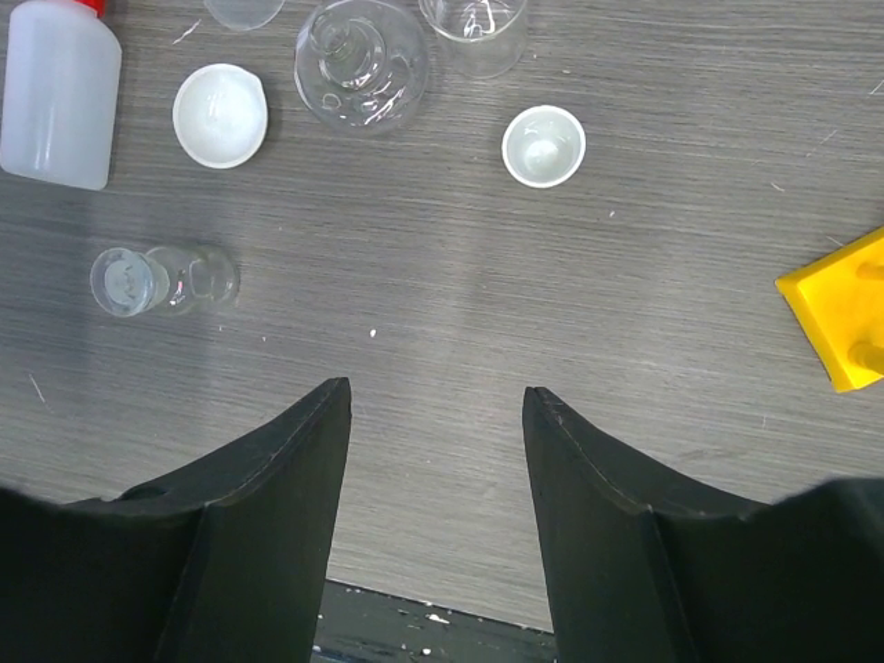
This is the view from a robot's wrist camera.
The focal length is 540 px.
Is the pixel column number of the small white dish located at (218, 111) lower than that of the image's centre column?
Yes
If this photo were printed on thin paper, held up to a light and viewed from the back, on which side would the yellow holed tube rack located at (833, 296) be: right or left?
Left
